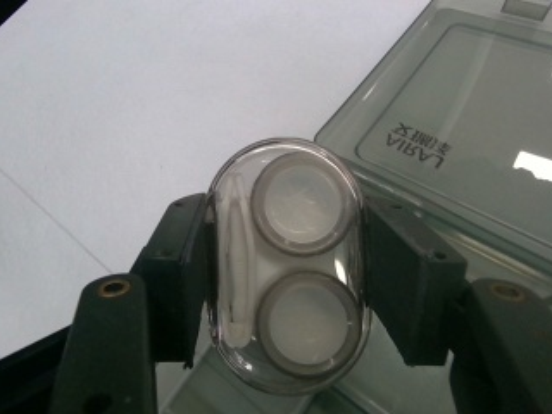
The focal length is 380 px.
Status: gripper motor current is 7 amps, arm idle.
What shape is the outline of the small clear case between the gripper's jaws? A rounded oval
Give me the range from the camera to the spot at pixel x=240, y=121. 0.212 metres
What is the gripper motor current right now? The gripper motor current is 7 amps.
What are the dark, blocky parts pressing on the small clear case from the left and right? Gripper jaws
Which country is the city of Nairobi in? Kenya
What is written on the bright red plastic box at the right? The box is clear grey-green, not red; it says LARIA.
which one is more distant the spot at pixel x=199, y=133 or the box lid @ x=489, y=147 The spot at pixel x=199, y=133
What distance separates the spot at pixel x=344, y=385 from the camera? 0.148 metres
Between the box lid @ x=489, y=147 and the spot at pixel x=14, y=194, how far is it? 0.262 metres
